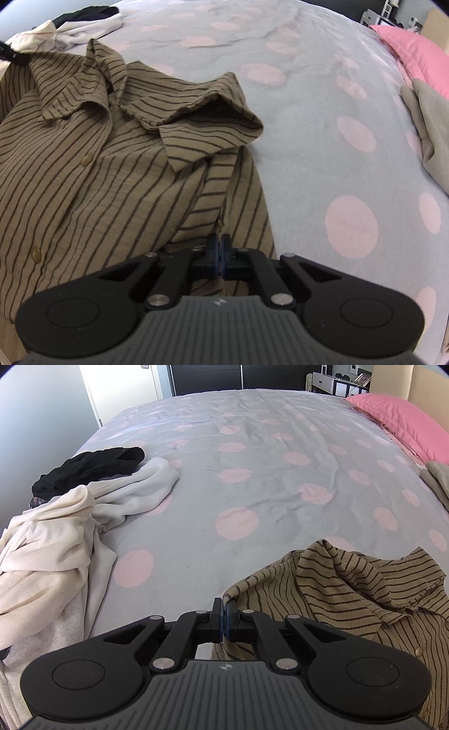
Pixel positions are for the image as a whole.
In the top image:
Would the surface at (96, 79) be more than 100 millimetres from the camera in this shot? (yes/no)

yes

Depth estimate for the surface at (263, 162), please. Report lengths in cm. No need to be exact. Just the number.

22

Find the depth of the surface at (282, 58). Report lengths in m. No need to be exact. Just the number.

0.34

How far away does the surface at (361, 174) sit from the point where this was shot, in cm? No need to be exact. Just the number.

22

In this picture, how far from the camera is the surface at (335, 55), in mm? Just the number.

399

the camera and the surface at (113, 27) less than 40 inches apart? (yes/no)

yes

